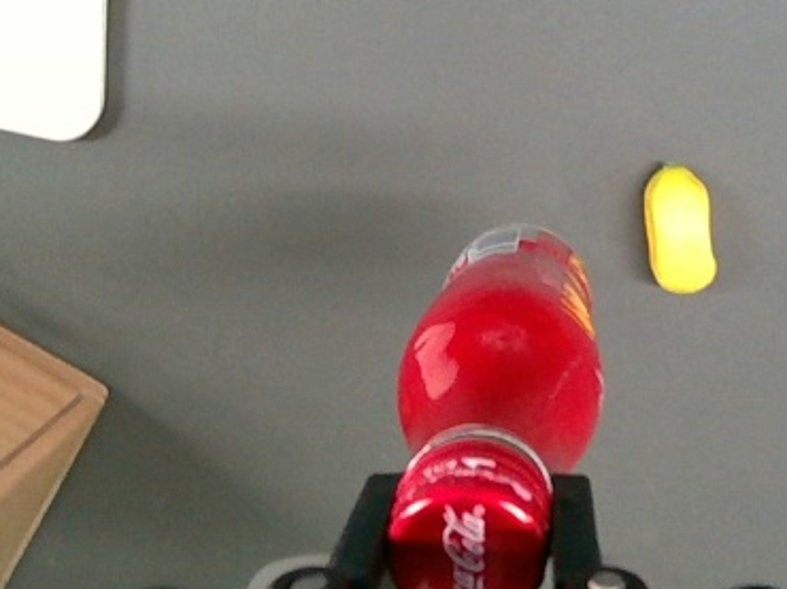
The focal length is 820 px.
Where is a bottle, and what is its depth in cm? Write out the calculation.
Pixel: (500, 368)
Opposite edges: (400, 419), (593, 432)
Span in pixels = sqrt((593 - 400)^2 + (432 - 419)^2) = 193 px
Actual span ≈ 4.3 cm
Depth = focal length * actual span / span in pixels = 820 * 4.3 / 193 = 18.3 cm
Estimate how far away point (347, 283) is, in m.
0.59
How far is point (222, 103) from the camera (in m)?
0.55
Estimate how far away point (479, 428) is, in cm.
13.6
